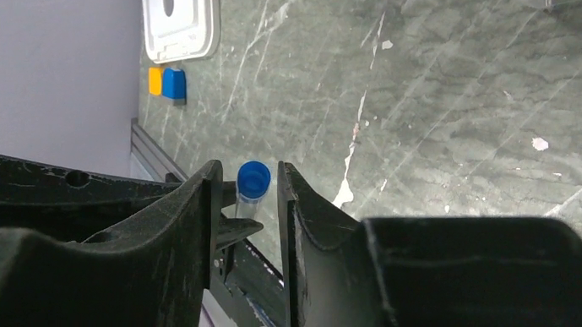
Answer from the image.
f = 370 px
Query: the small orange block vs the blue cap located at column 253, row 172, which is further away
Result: small orange block
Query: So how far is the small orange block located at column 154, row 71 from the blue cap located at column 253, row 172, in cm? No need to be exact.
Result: 47
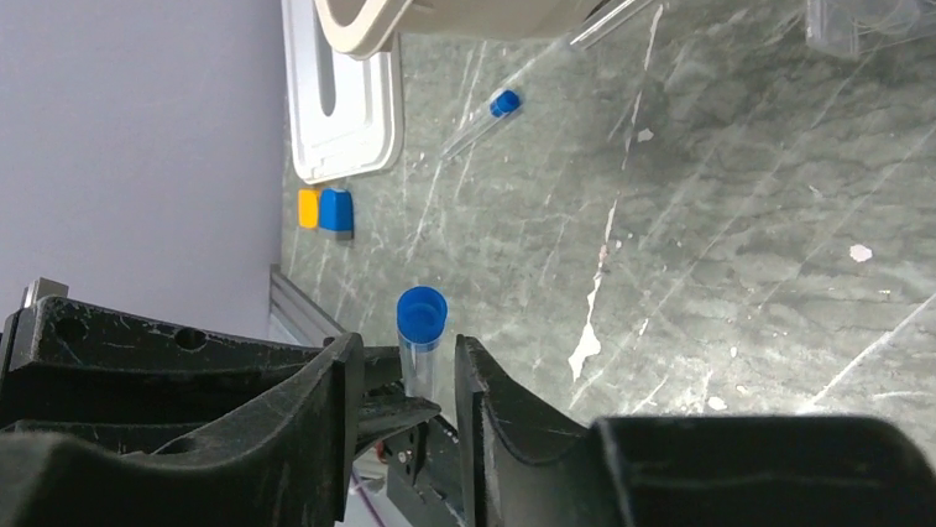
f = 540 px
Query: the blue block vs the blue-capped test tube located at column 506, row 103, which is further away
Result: blue block
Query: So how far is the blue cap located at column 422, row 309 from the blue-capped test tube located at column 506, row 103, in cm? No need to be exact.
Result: 25
